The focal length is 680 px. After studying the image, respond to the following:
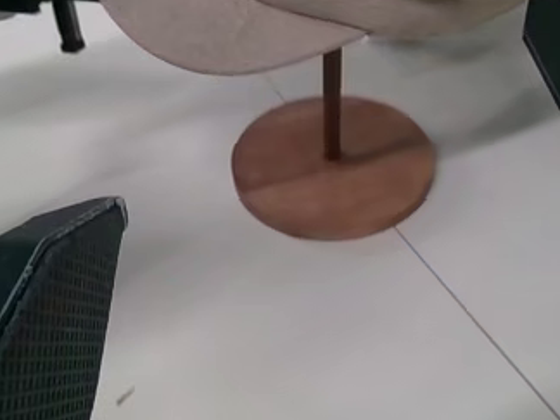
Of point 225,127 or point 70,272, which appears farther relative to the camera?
point 225,127

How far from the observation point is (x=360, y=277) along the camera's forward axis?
41.1 centimetres

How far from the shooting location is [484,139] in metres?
0.506

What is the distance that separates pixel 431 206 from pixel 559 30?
180mm

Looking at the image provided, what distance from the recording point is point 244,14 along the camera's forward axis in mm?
362

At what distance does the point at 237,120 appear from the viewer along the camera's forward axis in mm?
541

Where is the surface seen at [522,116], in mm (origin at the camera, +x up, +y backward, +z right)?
(72, -520, 185)

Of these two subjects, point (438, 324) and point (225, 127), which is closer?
point (438, 324)

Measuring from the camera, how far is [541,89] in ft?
1.790

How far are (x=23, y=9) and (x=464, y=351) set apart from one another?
308mm

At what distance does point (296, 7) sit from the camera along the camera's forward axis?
357 millimetres

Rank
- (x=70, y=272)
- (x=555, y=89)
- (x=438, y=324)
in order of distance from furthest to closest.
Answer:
(x=555, y=89)
(x=438, y=324)
(x=70, y=272)

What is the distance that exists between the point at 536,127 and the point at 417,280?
0.609ft

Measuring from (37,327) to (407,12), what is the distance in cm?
31.3

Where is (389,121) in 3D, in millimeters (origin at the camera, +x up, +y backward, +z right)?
(66, -510, 82)

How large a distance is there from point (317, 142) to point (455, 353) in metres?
0.194

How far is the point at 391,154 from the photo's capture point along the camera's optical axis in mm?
485

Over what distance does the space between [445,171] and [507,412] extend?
0.192 m

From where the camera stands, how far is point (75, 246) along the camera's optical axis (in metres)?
0.081

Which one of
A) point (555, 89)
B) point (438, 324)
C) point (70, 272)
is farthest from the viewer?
point (555, 89)

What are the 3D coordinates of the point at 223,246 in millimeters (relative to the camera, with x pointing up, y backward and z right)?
(-23, -439, -36)

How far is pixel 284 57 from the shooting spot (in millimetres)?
349
